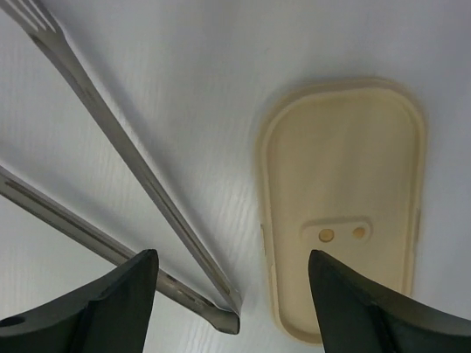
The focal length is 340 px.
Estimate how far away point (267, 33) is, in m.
0.189
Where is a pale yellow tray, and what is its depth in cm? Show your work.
Pixel: (340, 151)
Opposite edges: (260, 217), (420, 204)
Apparent size = √((420 - 260)² + (217 - 204)²) = 161 px
Actual size ≈ 9.9 cm
Distance = focal length × actual size / apparent size = 340 × 9.9 / 161 = 20.9 cm
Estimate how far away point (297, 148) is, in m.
0.203
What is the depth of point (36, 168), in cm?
23.2
